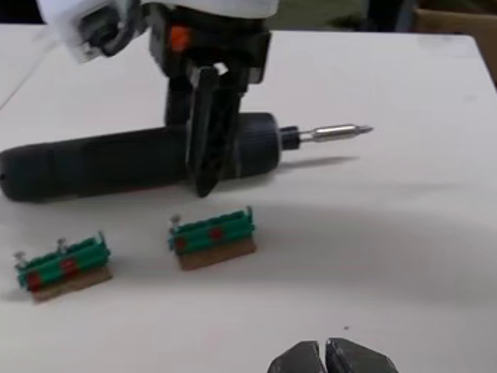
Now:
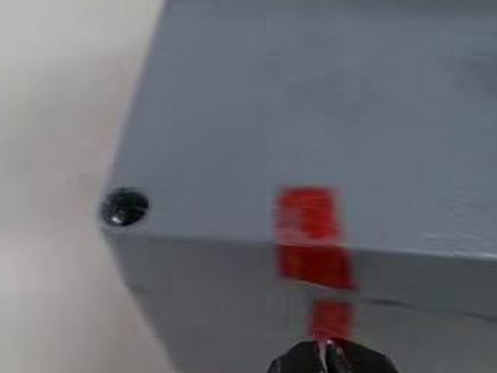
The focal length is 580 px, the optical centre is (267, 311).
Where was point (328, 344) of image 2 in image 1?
on the gripper
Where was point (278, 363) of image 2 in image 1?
on the gripper
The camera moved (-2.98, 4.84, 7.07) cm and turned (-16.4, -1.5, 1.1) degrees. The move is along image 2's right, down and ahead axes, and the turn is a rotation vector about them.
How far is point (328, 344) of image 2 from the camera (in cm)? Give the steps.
In image 1: it moves with the camera, so can't triangulate
Estimated depth ≈ 10.8 cm
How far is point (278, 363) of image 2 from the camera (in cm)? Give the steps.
In image 1: it moves with the camera, so can't triangulate
Estimated depth ≈ 9.2 cm
